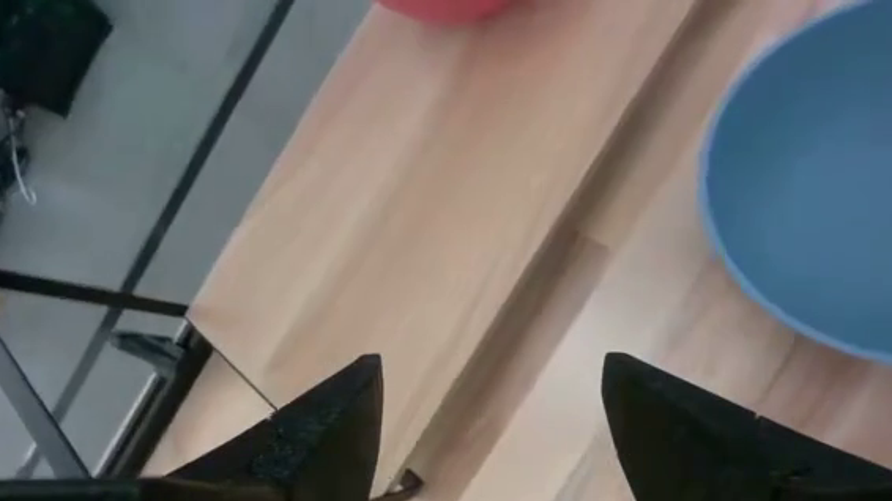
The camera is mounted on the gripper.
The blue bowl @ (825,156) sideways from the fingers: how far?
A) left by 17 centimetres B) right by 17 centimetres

B) right by 17 centimetres

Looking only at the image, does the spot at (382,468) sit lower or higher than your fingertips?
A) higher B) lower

B) lower

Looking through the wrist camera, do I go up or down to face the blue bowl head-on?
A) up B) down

A) up

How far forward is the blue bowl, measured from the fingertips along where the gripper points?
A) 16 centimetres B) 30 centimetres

A) 16 centimetres

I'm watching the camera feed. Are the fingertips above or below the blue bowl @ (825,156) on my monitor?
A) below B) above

A) below

